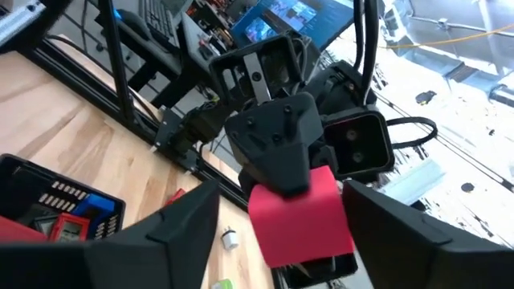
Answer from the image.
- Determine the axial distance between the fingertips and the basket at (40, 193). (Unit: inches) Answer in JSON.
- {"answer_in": 7.2}
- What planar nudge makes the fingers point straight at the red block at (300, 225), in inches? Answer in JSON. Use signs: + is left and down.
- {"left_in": -0.3, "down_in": 0.3}
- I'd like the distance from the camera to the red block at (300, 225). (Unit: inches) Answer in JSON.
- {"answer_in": 4.0}
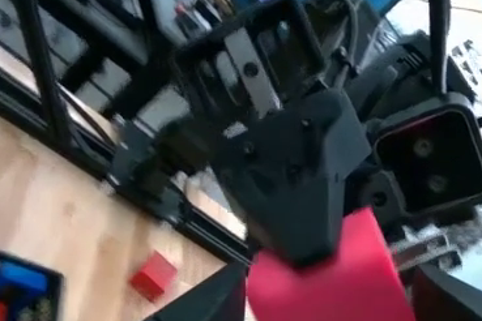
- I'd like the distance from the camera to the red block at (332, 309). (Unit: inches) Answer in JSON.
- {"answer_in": 4.0}
